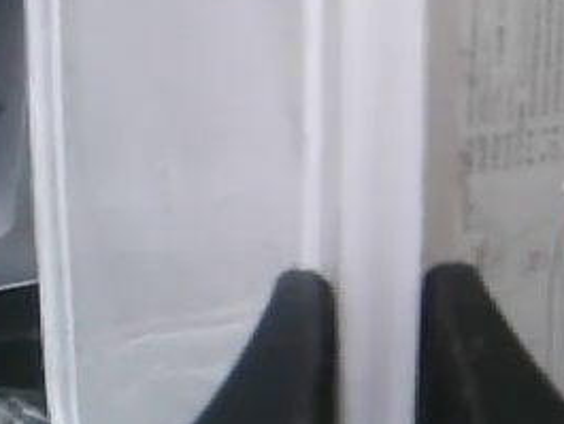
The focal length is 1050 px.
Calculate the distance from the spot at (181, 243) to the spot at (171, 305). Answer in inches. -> 0.5
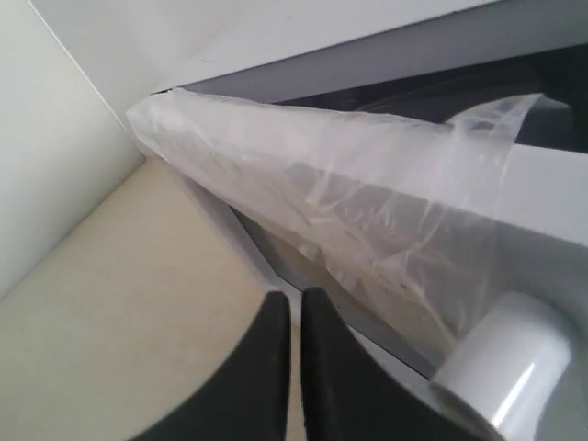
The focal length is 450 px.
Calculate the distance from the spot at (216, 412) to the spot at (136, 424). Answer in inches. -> 17.7
